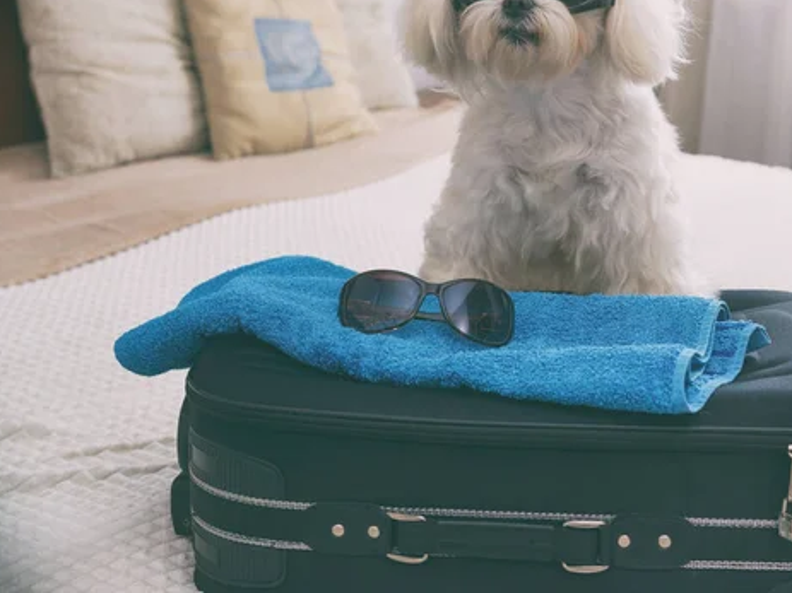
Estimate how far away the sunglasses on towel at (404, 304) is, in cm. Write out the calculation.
Edge pixels: (339, 297), (514, 316)
Real span ≈ 15.1 cm
Span in pixels = sqrt((514 - 339)^2 + (316 - 297)^2) = 176 px
Focal length ≈ 1090 px
Distance from the camera = focal length * real span / span in pixels = 1090 * 15.1 / 176 = 93.5 cm
